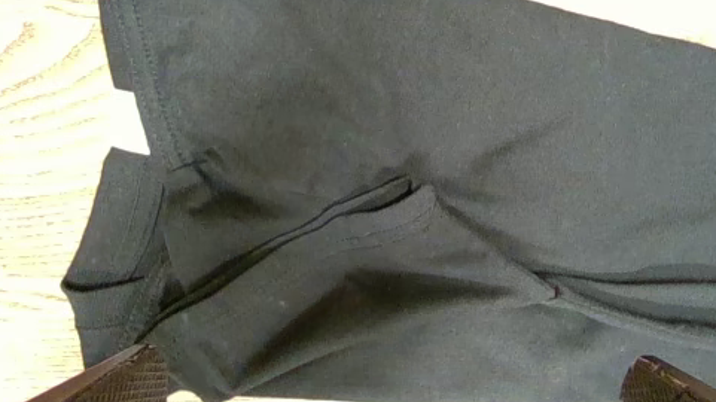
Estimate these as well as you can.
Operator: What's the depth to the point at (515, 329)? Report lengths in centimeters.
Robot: about 25.0 cm
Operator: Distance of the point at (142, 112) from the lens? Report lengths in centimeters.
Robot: about 24.0 cm
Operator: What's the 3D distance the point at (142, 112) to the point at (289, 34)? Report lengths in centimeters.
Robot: about 8.0 cm
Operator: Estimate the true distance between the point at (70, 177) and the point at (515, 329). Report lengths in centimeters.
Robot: about 23.7 cm
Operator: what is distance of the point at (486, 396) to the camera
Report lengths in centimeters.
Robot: about 25.8 cm
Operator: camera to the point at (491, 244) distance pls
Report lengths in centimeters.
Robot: about 24.4 cm
